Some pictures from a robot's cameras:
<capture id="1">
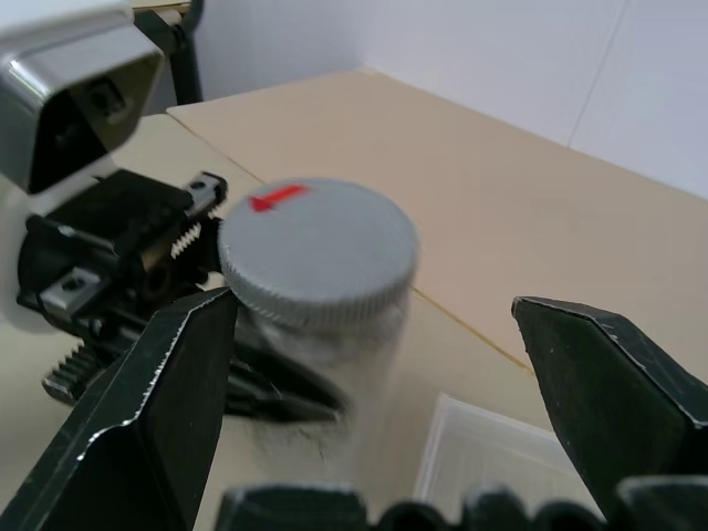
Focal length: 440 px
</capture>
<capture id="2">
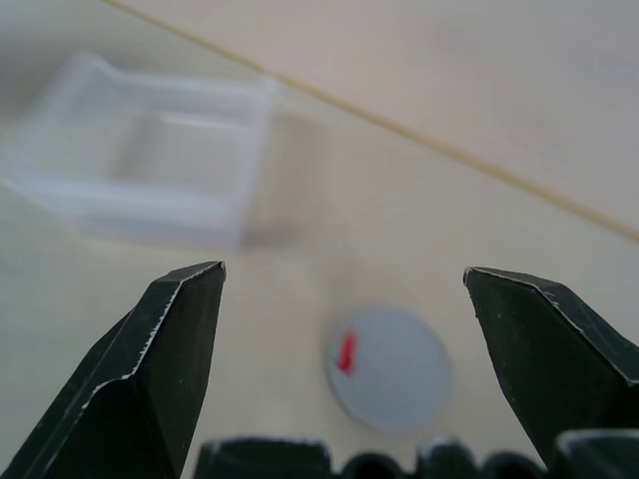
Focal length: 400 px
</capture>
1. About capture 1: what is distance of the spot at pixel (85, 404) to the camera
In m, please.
Maybe 0.060m.
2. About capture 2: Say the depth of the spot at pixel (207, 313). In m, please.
0.088m or so.
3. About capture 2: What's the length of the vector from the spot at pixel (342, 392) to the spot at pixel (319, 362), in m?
They're about 0.016m apart.
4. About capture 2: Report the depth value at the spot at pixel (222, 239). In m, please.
The spot at pixel (222, 239) sits about 0.205m away.
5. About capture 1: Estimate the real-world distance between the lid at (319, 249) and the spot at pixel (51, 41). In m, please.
approx 0.079m
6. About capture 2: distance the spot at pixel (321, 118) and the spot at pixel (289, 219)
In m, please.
I get 0.087m.
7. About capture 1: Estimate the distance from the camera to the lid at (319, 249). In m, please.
About 0.105m from the camera.
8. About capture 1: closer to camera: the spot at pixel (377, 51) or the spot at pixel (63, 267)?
The spot at pixel (63, 267), I think.
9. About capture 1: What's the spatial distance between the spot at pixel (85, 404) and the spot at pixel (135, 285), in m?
Close to 0.085m.
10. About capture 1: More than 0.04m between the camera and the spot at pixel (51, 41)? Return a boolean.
true
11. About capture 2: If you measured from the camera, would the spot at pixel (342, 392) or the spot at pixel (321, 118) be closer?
The spot at pixel (342, 392), I think.
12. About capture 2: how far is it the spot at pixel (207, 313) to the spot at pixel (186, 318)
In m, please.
I get 0.014m.
